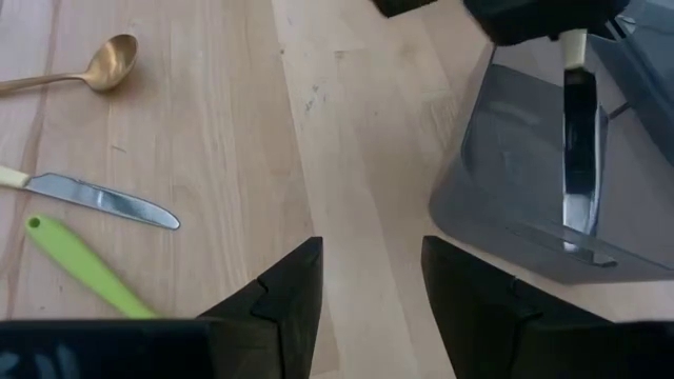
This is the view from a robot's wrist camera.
how far do I still have to push forward to be even with the grey tub at (527, 179)
a. 7.3 centimetres
b. 29.8 centimetres
c. 3.6 centimetres
d. 14.7 centimetres
Answer: d
How far across, left or right, is the grey tub at (527, 179) from the jaws?
a. right by 13.1 centimetres
b. left by 13.1 centimetres
Answer: a
